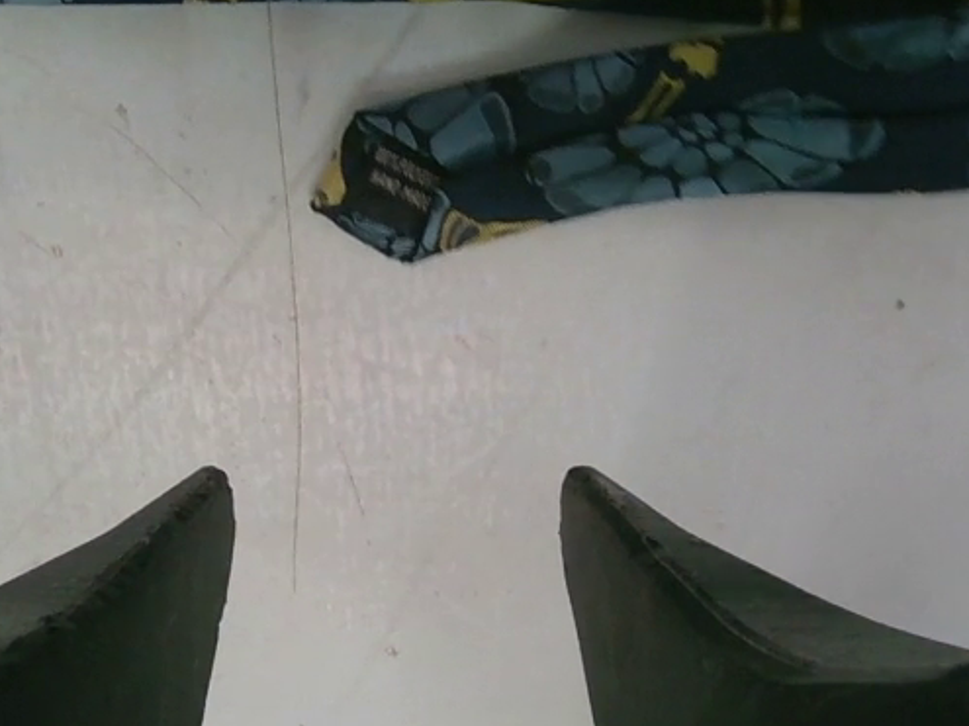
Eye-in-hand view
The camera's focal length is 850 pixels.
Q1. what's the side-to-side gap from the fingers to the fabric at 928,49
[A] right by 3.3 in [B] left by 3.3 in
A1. A

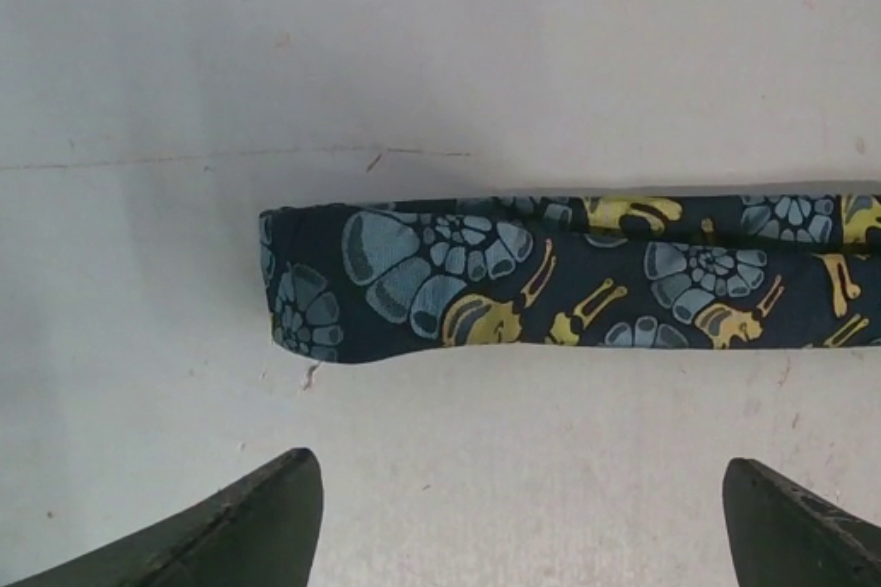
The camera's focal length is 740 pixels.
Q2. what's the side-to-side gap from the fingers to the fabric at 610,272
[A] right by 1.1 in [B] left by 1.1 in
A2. A

